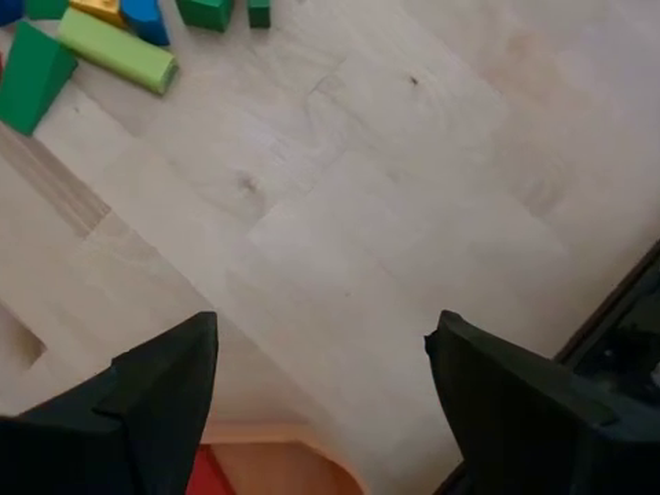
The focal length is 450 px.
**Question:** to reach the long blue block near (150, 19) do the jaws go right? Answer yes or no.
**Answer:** No

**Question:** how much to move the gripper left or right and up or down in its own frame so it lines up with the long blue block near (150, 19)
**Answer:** Move the gripper 3.7 inches left and 3.6 inches up.

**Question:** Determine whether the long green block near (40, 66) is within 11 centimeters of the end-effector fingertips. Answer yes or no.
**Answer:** No

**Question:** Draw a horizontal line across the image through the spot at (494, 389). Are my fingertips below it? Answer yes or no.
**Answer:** No.

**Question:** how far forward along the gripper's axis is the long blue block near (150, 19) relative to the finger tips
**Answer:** That'd be 8.1 inches.

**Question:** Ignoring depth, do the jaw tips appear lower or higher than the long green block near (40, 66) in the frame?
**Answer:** The jaw tips are lower in the frame.

